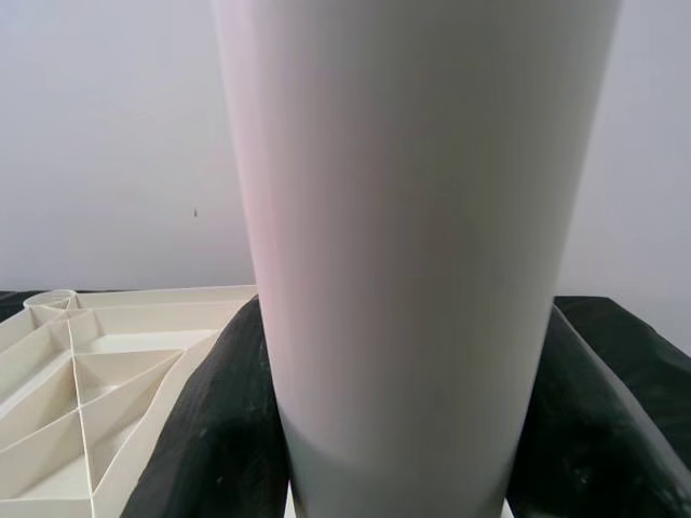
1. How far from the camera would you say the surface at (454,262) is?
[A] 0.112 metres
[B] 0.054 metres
B
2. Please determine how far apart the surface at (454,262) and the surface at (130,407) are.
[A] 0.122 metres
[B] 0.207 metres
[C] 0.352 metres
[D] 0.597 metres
C
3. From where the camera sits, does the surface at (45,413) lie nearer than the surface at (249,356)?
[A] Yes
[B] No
B
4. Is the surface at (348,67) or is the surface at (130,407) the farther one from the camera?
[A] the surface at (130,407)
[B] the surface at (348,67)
A
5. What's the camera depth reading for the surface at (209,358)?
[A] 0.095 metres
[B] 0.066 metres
B
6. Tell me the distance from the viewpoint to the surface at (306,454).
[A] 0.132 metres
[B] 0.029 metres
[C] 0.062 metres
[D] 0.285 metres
C
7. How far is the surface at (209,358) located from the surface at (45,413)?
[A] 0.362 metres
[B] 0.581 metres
A
